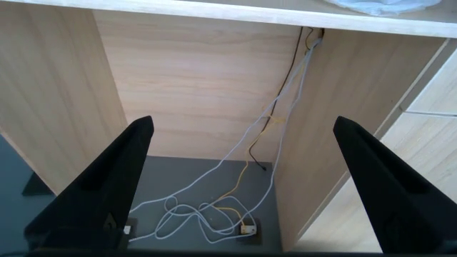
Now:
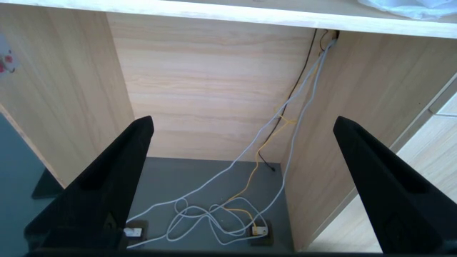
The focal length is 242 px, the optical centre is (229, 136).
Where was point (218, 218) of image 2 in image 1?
[207, 217]
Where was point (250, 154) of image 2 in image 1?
[240, 153]
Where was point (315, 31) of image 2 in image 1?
[301, 29]
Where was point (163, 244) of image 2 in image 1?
[151, 242]
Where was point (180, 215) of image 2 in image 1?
[169, 213]
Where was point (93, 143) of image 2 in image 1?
[79, 140]
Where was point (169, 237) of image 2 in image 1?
[158, 235]
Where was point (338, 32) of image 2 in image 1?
[323, 31]
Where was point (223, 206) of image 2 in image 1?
[213, 205]
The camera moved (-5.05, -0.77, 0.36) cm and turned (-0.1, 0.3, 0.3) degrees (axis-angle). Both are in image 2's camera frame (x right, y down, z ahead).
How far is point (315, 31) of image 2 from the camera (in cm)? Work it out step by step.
In image 1: (301, 29)
Lens distortion: small
Corrected for the turn = (301, 29) rotated by (0.1, -0.3, -0.3) degrees = (299, 28)
Disparity in x = 299 − 315 = -16 px
Pixels from centre = 299 − 229 = 70 px
Depth = (focal length × move right − pixels from centre × move ahead) ÷ disparity = (242 × (-5.05) − 70 × 0.36) ÷ (-16) = (-1222.1 − 25.2) ÷ (-16) = -1247.3 ÷ (-16) = 78.0 cm
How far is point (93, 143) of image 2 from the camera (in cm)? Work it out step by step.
In image 1: (79, 140)
Lens distortion: small
Corrected for the turn = (79, 140) rotated by (0.1, -0.3, -0.3) degrees = (77, 140)
Disparity in x = 77 − 93 = -16 px
Pixels from centre = 77 − 229 = -152 px
Depth = (focal length × move right − pixels from centre × move ahead) ÷ disparity = (242 × (-5.05) − (-152) × 0.36) ÷ (-16) = (-1222.1 − (-54.72)) ÷ (-16) = -1167.38 ÷ (-16) = 73.0 cm
